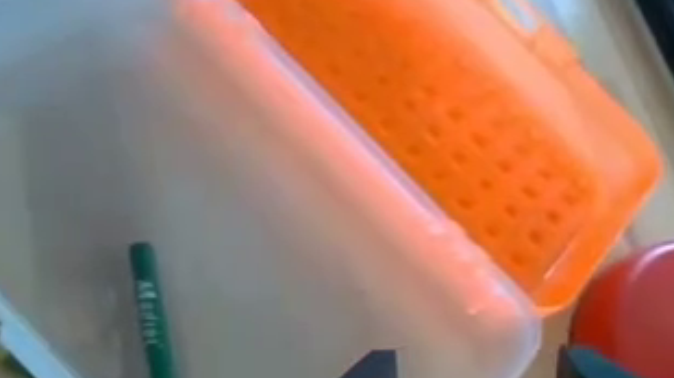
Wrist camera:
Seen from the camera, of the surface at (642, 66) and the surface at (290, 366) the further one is the surface at (642, 66).
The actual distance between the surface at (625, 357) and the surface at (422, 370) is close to 85 millimetres.
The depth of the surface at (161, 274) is 252 millimetres.
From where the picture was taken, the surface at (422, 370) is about 266 millimetres away.
